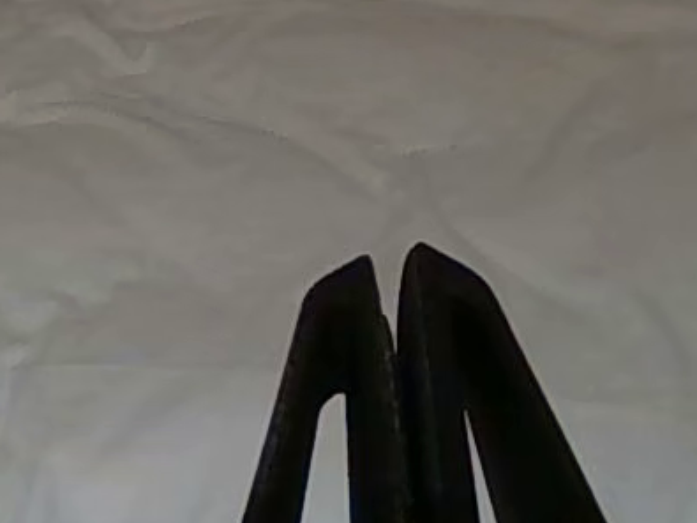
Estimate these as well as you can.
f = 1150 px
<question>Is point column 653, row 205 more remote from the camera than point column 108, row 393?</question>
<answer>yes</answer>
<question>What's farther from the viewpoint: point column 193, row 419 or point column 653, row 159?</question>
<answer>Farther: point column 653, row 159</answer>
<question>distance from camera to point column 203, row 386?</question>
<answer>46.0 cm.</answer>
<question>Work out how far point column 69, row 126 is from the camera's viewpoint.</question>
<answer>The camera is 61.0 cm from point column 69, row 126.</answer>
